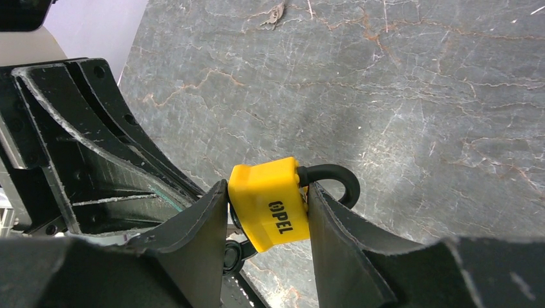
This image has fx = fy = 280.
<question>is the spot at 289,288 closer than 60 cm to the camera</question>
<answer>yes</answer>
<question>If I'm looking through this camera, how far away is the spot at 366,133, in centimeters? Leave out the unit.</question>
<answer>26.3</answer>
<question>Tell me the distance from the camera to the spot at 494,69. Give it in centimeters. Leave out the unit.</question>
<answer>20.9</answer>
